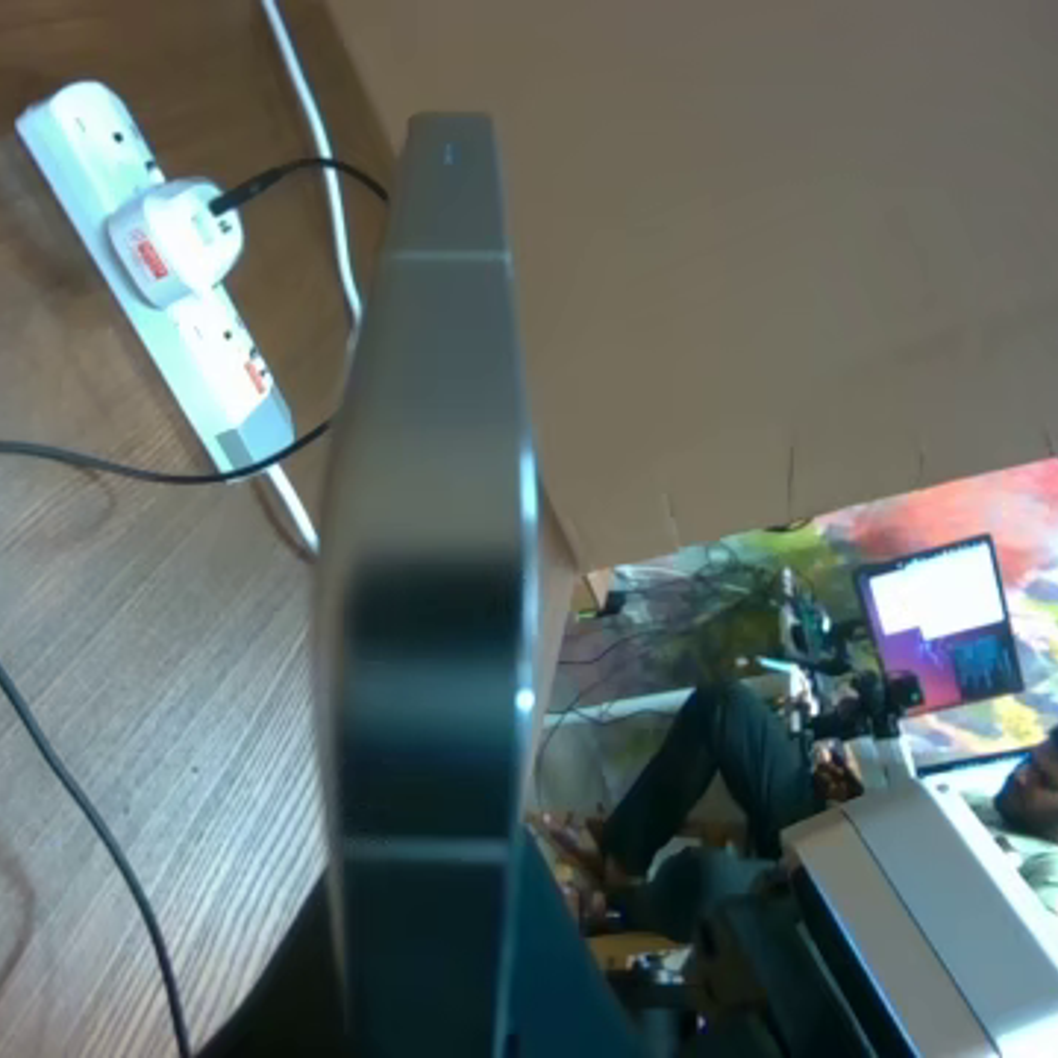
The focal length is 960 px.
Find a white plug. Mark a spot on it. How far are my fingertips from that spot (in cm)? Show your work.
Where the fingertips would meet: at (430, 869), depth ~ 9.5 cm
White plug: at (174, 239), depth ~ 43.5 cm
Ahead = object depth - fingertip depth = 43.5 - 9.5 = 34.0 cm
Right of the fingertips ~ -12.0 cm
Down from the fingertips ~ -16.8 cm
Total distance = sqrt(ahead**2 + right**2 + down**2) = sqrt(34.0**2 + (-12.0)**2 + (-16.8)**2) = 39.8 cm
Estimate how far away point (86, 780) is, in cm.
39.0
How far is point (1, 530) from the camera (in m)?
0.382
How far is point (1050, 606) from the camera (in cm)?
240.8
